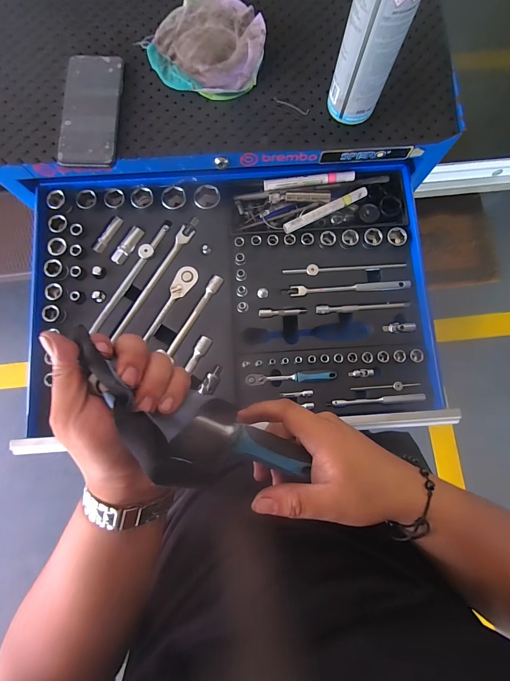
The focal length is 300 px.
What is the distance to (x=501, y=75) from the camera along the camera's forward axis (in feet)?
4.898

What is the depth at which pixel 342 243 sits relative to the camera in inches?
18.47

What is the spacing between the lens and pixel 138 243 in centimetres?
47.1

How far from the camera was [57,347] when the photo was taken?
0.201m

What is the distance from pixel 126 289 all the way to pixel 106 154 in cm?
17.9

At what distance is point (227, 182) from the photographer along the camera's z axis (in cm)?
48.3

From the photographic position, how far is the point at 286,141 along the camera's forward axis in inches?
16.17

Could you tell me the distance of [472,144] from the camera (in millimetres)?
1717

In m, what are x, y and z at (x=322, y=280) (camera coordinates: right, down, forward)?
(0.104, -0.094, 0.469)

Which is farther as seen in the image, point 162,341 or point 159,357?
point 162,341

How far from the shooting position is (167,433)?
21.4 centimetres

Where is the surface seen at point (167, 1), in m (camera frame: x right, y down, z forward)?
(-0.126, -0.491, 0.437)

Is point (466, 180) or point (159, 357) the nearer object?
point (159, 357)

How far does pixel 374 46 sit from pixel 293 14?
0.213 meters

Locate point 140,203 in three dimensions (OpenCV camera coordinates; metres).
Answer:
(-0.181, -0.216, 0.477)

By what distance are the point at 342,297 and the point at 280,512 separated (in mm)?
326

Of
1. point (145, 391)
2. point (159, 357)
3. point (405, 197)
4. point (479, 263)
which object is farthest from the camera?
point (479, 263)

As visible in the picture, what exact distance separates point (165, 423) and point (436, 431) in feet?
4.409

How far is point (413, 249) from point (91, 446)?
489 millimetres

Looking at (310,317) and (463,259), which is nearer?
(310,317)

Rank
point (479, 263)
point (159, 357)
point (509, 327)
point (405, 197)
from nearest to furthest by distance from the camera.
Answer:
point (159, 357)
point (405, 197)
point (479, 263)
point (509, 327)

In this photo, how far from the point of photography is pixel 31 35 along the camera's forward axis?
430mm

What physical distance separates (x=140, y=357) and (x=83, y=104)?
0.408m
